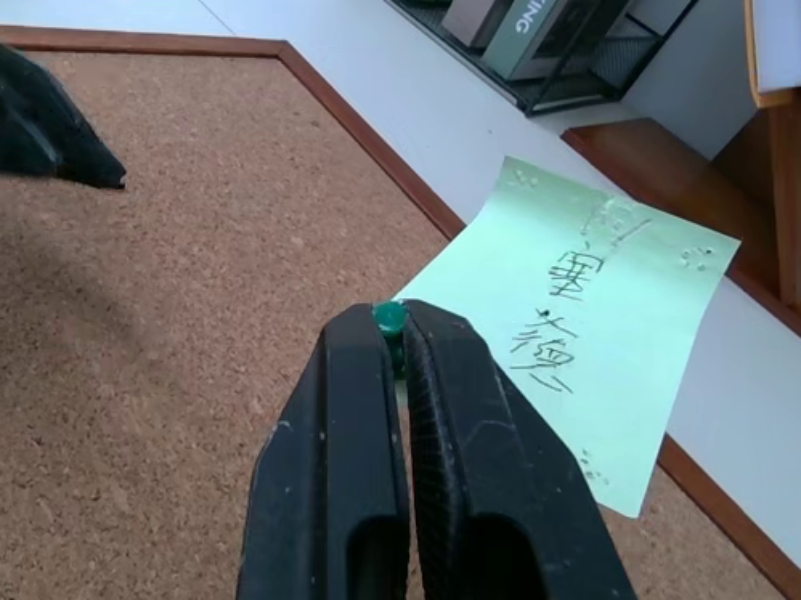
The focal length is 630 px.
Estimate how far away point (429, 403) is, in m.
0.073
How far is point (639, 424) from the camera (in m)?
0.117
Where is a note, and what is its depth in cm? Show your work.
Location: (586, 286)
Edge pixels: (415, 278), (681, 377)
Size in pixels = sqrt((681 - 415)**2 + (377 - 278)**2) = 284 px
Physical size ~ 5.8 cm
Depth = focal length * physical size / size in pixels = 630 * 5.8 / 284 = 12.9 cm
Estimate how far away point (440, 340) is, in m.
0.082
